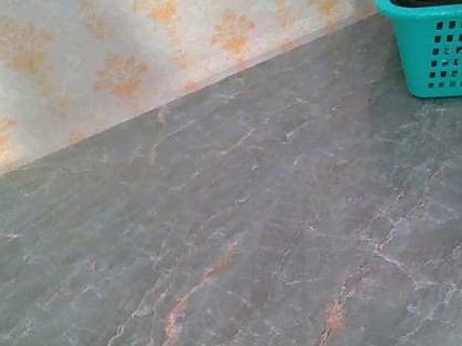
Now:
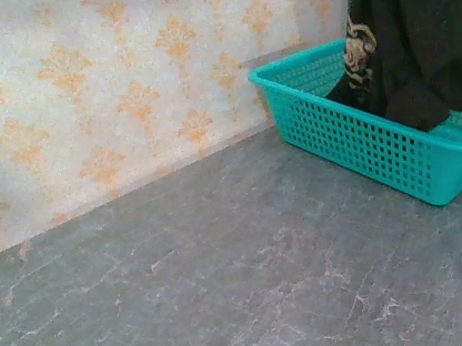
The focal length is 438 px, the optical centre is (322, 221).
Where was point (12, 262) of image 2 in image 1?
[152, 124]
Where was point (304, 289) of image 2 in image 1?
[455, 168]
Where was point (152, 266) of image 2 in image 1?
[287, 135]
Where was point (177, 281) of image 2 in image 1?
[314, 150]
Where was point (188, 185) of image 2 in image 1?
[319, 58]
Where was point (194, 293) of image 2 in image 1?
[333, 163]
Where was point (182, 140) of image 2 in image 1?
[312, 10]
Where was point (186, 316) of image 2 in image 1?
[325, 185]
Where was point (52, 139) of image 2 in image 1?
out of view
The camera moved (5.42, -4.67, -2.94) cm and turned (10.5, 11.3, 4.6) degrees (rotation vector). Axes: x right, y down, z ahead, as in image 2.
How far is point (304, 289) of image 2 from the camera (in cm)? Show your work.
Same point in image 1: (455, 168)
Lens distortion: small
Corrected for the turn = (455, 168) rotated by (-10.5, -11.3, -4.6) degrees = (363, 243)
Disparity in x = 363 − 304 = 59 px
Pixels from centre = 363 − 322 = 41 px
Depth = (focal length × move right − pixels from centre × move ahead) / disparity = (438 × 5.42 − 41 × (-2.94)) / 59 = (2373.96 − (-120.54)) / 59 = 2494.5 / 59 = 42.3 cm
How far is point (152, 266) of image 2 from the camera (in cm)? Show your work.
Same point in image 1: (287, 135)
Lens distortion: small
Corrected for the turn = (287, 135) rotated by (-10.5, -11.3, -4.6) degrees = (195, 222)
Disparity in y = 222 − 266 = -44 px
Pixels from centre = 222 − 221 = 1 px
Depth = (focal length × move down − pixels from centre × move ahead) / disparity = (438 × (-4.67) − 1 × (-2.94)) / (-44) = (-2045.46 − (-2.94)) / (-44) = -2042.52 / (-44) = 46.4 cm
